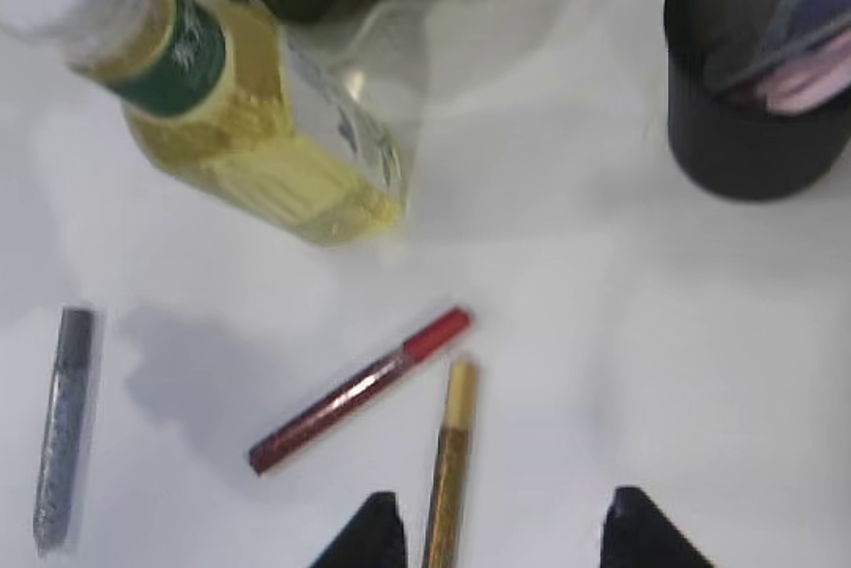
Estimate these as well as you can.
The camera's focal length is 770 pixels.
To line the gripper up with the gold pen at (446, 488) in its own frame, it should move 1 in to the left and 5 in down.
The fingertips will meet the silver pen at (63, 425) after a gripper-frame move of 9 in to the left, 5 in down and 10 in forward.
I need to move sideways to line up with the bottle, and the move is 3 in to the left.
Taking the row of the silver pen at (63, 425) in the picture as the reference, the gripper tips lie below it.
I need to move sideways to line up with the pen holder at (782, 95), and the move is 4 in to the right.
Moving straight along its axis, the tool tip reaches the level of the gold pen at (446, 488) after 8 in.
